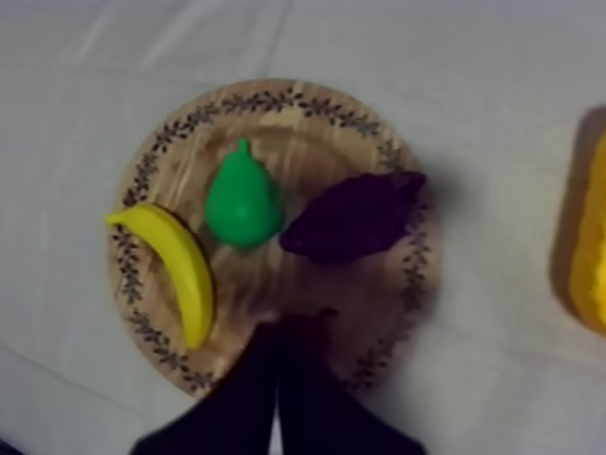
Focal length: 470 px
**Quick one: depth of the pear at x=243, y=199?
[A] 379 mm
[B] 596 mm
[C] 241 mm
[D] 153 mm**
A

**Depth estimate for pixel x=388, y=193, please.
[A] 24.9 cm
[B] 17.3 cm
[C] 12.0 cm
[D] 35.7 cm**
D

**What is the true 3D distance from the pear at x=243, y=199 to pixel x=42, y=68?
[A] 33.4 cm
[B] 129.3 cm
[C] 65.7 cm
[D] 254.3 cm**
A

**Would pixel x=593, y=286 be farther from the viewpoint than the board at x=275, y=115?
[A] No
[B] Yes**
A

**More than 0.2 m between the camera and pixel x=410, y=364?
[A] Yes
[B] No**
A

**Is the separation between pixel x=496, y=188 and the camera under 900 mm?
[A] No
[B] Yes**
B

